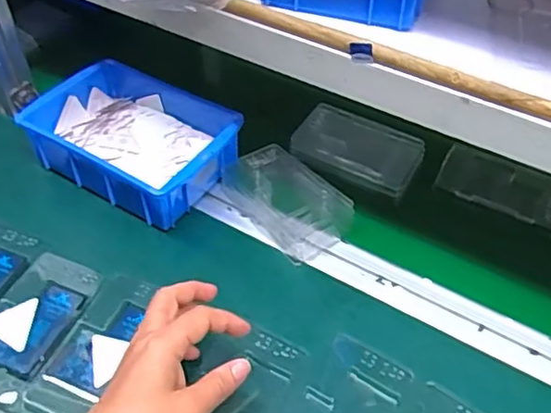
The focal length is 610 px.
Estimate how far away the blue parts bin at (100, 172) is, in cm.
64.8
